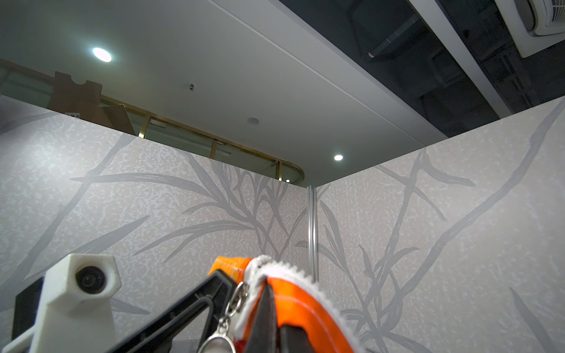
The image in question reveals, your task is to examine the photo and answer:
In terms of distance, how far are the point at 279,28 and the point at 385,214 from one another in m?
1.36

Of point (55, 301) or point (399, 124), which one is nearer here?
point (55, 301)

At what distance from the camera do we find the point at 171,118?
2.31m

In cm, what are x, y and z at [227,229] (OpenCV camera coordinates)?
(-17.0, 17.2, 71.0)

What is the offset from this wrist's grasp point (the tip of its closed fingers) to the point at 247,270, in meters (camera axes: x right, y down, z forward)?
(-0.014, -0.004, 0.014)

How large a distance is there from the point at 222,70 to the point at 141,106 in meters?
1.09

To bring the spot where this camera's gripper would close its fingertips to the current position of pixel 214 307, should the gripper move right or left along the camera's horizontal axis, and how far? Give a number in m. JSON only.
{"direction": "left", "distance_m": 0.030}

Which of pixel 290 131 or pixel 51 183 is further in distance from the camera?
pixel 290 131

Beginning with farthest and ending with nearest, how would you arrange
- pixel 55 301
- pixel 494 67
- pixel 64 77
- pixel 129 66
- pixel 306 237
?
pixel 494 67 > pixel 129 66 > pixel 64 77 > pixel 306 237 > pixel 55 301

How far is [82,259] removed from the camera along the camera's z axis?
0.14 metres

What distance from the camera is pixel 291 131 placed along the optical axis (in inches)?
95.74

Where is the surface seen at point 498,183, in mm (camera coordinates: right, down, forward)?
(510, 10, 454)

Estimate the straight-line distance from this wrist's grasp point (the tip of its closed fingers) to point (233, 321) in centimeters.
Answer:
2.5

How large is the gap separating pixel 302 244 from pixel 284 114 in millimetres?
1578

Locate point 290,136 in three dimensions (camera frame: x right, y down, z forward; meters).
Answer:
(0.183, -0.493, 2.499)

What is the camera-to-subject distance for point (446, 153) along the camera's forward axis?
0.55 metres

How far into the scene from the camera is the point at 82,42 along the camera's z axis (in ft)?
5.07

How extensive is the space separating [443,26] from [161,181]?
1.84m

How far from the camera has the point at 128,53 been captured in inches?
63.49

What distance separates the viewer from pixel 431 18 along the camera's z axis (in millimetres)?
1252

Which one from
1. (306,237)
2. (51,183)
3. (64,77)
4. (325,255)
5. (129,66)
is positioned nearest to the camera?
(51,183)

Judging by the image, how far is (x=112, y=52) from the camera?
160.5 centimetres

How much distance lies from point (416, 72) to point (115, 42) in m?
2.87

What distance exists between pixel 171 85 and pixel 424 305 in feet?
7.33

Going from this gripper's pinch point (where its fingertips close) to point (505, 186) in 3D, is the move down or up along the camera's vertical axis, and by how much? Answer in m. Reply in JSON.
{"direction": "up", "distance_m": 0.034}

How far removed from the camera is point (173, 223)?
2.053ft

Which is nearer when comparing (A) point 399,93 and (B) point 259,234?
(B) point 259,234
